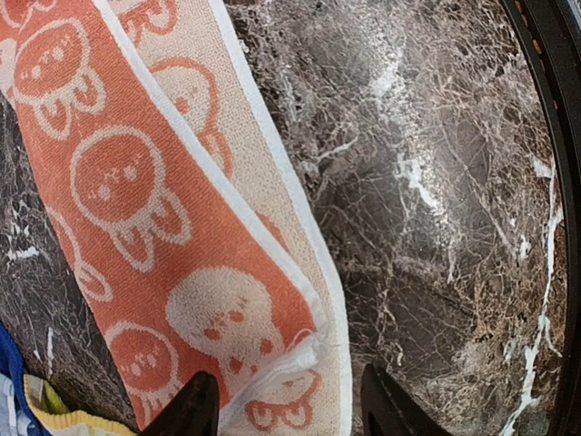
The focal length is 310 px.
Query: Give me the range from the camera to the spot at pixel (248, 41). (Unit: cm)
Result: It's about 12.4 cm away.
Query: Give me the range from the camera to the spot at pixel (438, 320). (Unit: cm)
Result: It's about 13.6 cm away.
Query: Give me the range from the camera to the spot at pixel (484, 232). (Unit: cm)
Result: It's about 12.7 cm away.
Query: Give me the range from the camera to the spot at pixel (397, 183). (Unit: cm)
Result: It's about 12.8 cm away.
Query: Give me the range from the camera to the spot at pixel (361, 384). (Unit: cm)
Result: It's about 7.9 cm away.
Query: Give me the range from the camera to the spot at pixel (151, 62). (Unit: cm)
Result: It's about 12.6 cm away.
